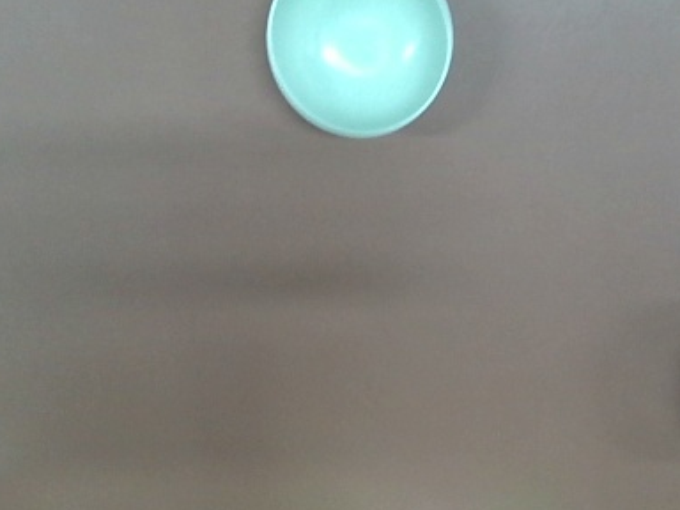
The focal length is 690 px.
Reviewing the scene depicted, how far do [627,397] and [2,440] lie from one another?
63.5cm

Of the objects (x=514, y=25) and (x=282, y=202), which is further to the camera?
(x=282, y=202)

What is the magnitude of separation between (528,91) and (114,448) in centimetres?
53.7

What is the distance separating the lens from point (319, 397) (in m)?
0.67

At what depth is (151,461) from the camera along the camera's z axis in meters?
0.72

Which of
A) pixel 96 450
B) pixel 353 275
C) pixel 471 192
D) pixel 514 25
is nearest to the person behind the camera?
pixel 514 25

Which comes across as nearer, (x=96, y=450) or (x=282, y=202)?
(x=282, y=202)

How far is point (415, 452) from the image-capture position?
0.68m

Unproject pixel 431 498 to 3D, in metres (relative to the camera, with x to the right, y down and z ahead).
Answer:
(0.095, 0.255, 0.697)

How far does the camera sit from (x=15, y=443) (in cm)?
73.8

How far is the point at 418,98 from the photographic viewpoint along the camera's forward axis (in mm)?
545

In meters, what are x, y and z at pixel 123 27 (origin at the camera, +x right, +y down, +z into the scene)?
(-0.172, -0.182, 0.586)

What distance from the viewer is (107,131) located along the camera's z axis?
2.021 ft

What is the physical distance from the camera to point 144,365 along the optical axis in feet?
2.24

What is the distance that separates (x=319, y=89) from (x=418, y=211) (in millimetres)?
132

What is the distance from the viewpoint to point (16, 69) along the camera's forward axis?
609 millimetres

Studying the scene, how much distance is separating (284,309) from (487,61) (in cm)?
28.4

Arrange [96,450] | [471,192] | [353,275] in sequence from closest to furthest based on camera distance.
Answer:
[471,192] → [353,275] → [96,450]

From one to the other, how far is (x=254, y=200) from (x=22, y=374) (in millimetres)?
301

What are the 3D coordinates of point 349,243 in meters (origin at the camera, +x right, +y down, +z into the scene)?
(0.010, -0.010, 0.618)

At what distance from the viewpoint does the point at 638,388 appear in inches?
24.56

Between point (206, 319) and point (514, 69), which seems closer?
point (514, 69)

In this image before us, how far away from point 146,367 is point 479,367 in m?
0.32
